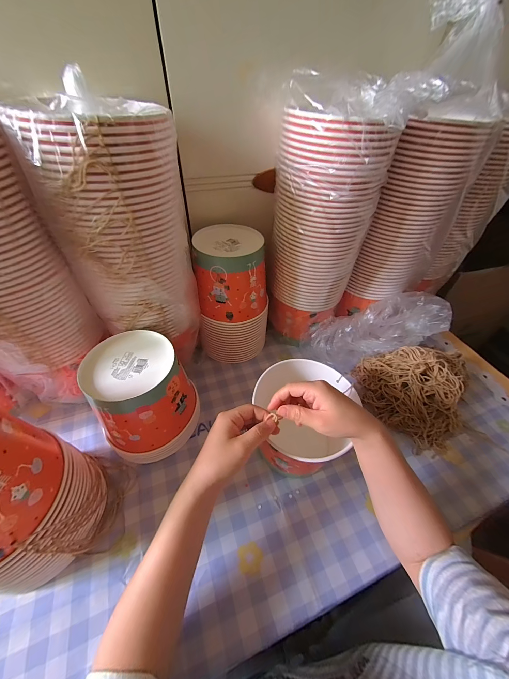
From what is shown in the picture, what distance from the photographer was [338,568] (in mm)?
354

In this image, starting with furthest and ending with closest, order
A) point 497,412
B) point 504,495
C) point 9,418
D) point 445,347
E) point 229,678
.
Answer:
point 445,347 > point 497,412 > point 504,495 > point 229,678 > point 9,418

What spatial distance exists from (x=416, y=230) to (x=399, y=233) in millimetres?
27

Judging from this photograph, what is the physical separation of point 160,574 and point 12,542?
151 mm

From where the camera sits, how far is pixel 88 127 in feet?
0.775

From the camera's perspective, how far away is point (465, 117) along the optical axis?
346 mm

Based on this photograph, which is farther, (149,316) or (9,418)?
(149,316)

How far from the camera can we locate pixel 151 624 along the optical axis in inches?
9.52

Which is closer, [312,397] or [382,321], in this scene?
[312,397]

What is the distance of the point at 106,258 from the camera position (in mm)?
319

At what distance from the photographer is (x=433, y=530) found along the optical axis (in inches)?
12.13

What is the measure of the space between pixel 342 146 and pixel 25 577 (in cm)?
63.2

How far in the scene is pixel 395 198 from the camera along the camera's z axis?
16.84 inches

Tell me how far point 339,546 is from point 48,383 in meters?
0.519

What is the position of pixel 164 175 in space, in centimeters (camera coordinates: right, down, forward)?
(-10.6, -19.3, 29.8)

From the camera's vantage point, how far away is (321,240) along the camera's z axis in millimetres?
418

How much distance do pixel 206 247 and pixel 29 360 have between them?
12.72 inches

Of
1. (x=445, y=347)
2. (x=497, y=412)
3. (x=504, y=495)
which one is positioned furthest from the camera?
(x=445, y=347)

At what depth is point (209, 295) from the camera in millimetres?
473

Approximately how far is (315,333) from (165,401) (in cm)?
34.9

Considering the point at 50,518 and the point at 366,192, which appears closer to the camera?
the point at 50,518

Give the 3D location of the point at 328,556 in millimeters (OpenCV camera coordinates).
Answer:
(106, 312, 363)

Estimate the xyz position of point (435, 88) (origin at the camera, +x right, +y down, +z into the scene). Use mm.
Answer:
(191, -266, 267)
